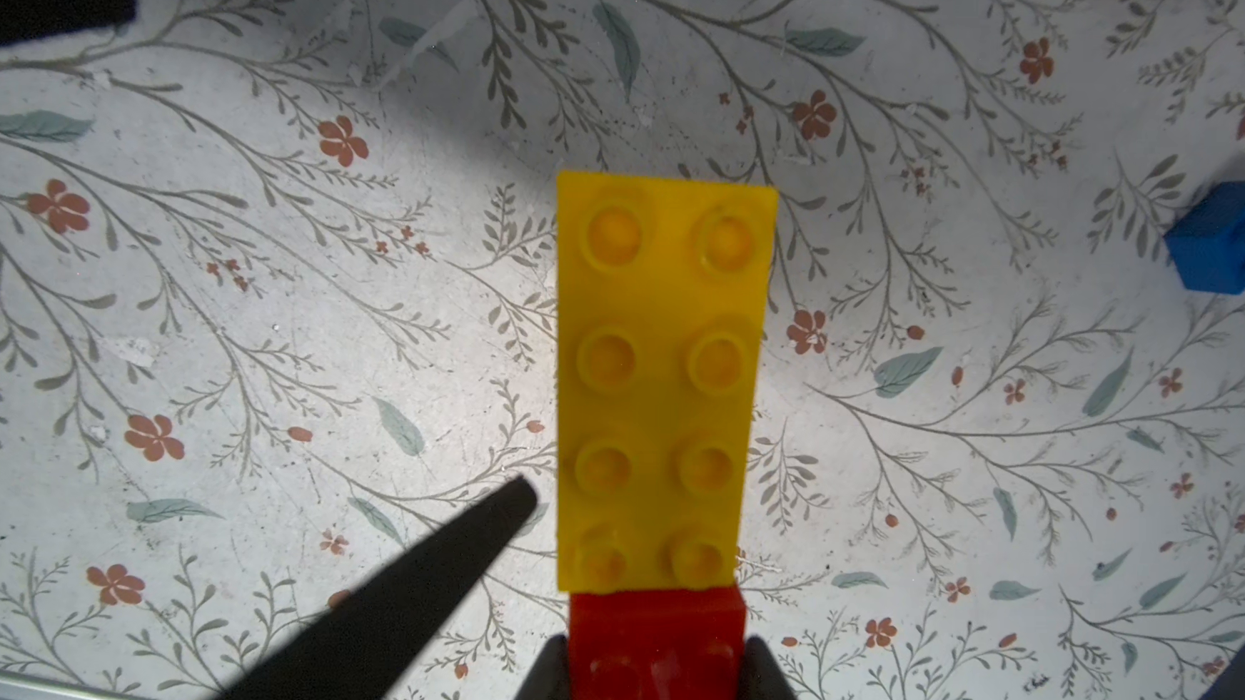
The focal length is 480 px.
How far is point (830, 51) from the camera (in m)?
0.172
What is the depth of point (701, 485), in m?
0.081
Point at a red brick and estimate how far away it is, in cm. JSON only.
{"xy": [656, 630], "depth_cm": 8.5}
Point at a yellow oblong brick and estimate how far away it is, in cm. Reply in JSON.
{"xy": [662, 379], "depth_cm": 7.6}
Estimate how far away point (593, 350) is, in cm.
7.4
